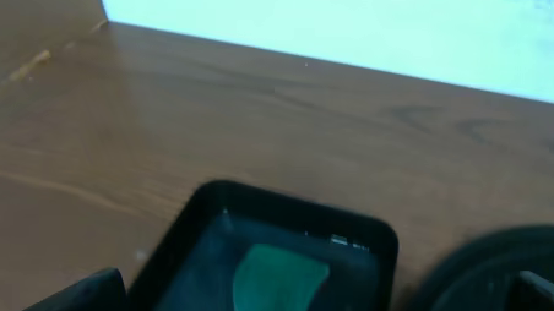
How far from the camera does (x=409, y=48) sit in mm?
543

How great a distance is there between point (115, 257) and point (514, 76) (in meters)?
0.531

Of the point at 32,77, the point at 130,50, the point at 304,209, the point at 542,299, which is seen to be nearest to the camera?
the point at 542,299

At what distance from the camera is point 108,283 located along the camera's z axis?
0.093 meters

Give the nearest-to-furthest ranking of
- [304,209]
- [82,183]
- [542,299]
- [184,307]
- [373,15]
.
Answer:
[542,299]
[184,307]
[304,209]
[82,183]
[373,15]

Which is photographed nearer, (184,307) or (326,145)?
(184,307)

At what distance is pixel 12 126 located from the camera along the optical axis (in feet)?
1.675

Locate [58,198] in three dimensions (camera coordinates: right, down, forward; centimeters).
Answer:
(-22.0, 4.4, 42.4)

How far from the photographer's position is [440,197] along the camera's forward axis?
0.408 meters

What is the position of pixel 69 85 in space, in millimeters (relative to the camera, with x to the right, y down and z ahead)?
(-285, -97, 575)

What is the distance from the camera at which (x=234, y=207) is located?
0.394m

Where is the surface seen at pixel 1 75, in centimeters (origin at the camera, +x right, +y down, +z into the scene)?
(-37.1, -10.9, 57.3)

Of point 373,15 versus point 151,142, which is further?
point 373,15

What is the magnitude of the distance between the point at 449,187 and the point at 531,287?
36.1 cm

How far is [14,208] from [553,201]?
21.80 inches

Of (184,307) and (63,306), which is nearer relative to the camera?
(63,306)

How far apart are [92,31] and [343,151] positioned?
1.608 ft

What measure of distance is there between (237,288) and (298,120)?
0.816 ft

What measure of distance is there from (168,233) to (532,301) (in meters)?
0.296

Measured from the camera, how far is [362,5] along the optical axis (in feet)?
1.728

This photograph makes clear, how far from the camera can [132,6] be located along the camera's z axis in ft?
2.208

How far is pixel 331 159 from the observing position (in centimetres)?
45.4

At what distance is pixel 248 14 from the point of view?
1.968ft
